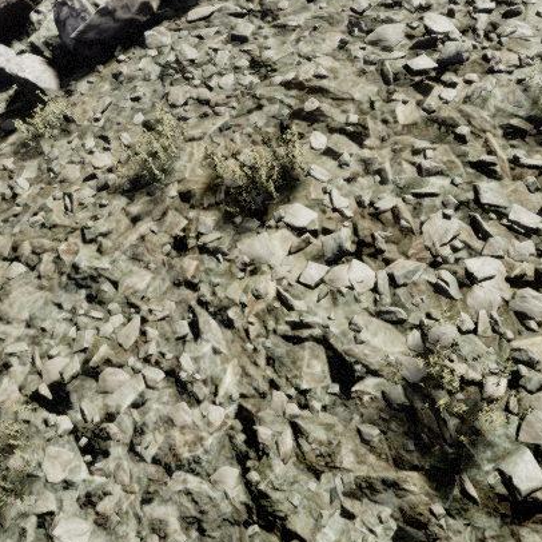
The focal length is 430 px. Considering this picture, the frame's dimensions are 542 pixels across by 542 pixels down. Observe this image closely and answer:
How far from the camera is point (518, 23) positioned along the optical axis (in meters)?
2.41

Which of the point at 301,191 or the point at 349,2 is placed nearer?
the point at 301,191

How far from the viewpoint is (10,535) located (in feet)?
6.26

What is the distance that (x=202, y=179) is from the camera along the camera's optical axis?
8.11ft

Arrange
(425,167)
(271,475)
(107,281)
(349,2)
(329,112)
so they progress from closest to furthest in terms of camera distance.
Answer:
1. (271,475)
2. (425,167)
3. (107,281)
4. (329,112)
5. (349,2)

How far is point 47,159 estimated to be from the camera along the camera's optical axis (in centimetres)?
284

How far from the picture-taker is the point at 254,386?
192cm

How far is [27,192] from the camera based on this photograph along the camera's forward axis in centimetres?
275

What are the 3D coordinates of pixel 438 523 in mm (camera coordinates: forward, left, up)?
(1583, -581, -866)

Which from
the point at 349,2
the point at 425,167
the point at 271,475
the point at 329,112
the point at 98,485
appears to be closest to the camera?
the point at 271,475

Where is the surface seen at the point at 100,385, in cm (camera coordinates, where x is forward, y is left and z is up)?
(208, 80, -52)

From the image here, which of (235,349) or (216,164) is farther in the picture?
(216,164)

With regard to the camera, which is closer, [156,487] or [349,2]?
[156,487]

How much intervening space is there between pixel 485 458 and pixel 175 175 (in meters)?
2.06

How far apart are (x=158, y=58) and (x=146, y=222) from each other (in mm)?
1475

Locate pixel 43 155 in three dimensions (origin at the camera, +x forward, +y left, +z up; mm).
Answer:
(2869, 1565, 805)

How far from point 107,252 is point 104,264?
0.07m

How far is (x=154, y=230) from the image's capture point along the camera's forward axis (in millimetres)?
2361

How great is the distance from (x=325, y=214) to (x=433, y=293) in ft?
2.14

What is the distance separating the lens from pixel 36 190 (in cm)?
274

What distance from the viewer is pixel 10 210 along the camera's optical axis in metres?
2.71

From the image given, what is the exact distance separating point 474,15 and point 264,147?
157 cm

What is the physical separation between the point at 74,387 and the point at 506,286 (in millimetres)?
2028
